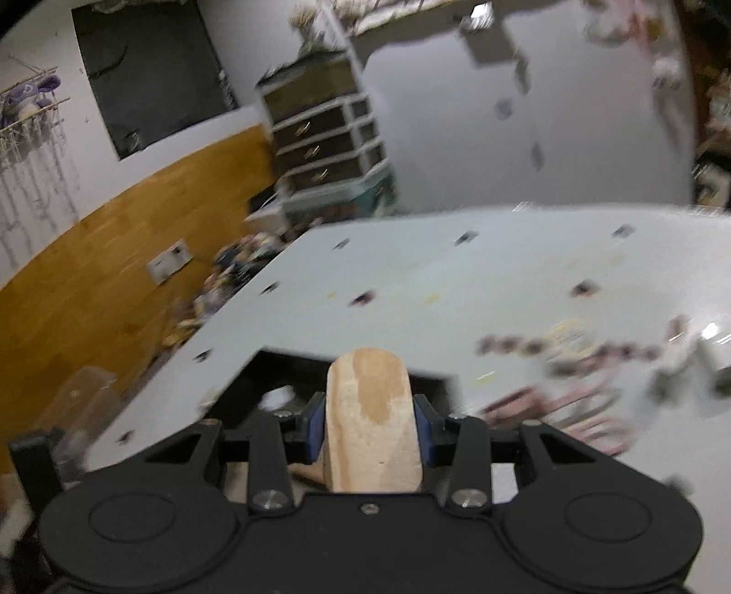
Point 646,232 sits 0.369 metres from the camera.
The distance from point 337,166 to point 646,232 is 0.935 metres.
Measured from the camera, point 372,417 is 0.116 metres away.
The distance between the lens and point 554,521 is 0.044 metres.
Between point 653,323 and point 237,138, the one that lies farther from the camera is point 237,138.
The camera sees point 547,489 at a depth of 0.053 metres.
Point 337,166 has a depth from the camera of 1.049 metres.
